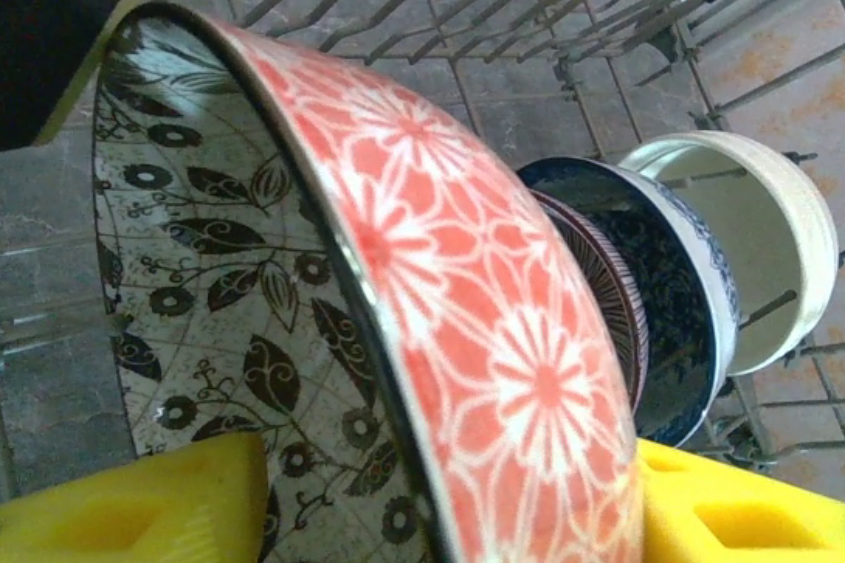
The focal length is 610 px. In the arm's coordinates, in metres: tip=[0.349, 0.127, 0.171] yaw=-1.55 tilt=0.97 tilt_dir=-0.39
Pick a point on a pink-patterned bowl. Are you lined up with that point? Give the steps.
Pink-patterned bowl: pixel (465, 317)
Going straight down, the gripper lands at: (338, 468)
Error right in the image ≈ -0.019 m, after correcting for the viewing angle (in raw pixels, the point is right of the landing spot)
Error up in the image ≈ 0.011 m
Image right, in the arm's axes = (cos(yaw), sin(yaw)) = (cos(-1.55), sin(-1.55)) = (0.021, -1.000)
Image up, in the arm's axes = (-sin(yaw), cos(yaw)) = (1.000, 0.021)
Move = error right × image right + error up × image up = -0.019 × (0.021, -1.000) + 0.011 × (1.000, 0.021) = (0.011, 0.019) m
Target = tip + move = (0.349, 0.127) + (0.011, 0.019) = (0.360, 0.146) m
Distance to move = √(0.011² + 0.019²) = 0.022 m
Lined up (within 0.02 m)? 0.022 ≥ 0.02, so no
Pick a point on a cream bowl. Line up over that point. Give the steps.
Cream bowl: pixel (752, 241)
Going straight down, the gripper lands at: (338, 468)
Error right in the image ≈ 0.223 m
Error up in the image ≈ 0.107 m
Image right, in the arm's axes = (cos(yaw), sin(yaw)) = (cos(-1.55), sin(-1.55)) = (0.021, -1.000)
Image up, in the arm's axes = (-sin(yaw), cos(yaw)) = (1.000, 0.021)
Move = error right × image right + error up × image up = 0.223 × (0.021, -1.000) + 0.107 × (1.000, 0.021) = (0.112, -0.221) m
Target = tip + move = (0.349, 0.127) + (0.112, -0.221) = (0.461, -0.094) m
Distance to move = √(0.112² + (-0.221)²) = 0.248 m
Lined up already (within 0.02 m)? 0.248 ≥ 0.02, so no
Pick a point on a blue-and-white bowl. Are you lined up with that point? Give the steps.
Blue-and-white bowl: pixel (682, 303)
Going straight down, the gripper lands at: (338, 468)
Error right in the image ≈ 0.135 m
Error up in the image ≈ 0.058 m
Image right, in the arm's axes = (cos(yaw), sin(yaw)) = (cos(-1.55), sin(-1.55)) = (0.021, -1.000)
Image up, in the arm's axes = (-sin(yaw), cos(yaw)) = (1.000, 0.021)
Move = error right × image right + error up × image up = 0.135 × (0.021, -1.000) + 0.058 × (1.000, 0.021) = (0.061, -0.134) m
Target = tip + move = (0.349, 0.127) + (0.061, -0.134) = (0.410, -0.007) m
Distance to move = √(0.061² + (-0.134)²) = 0.147 m
Lined up (within 0.02 m)? 0.147 ≥ 0.02, so no
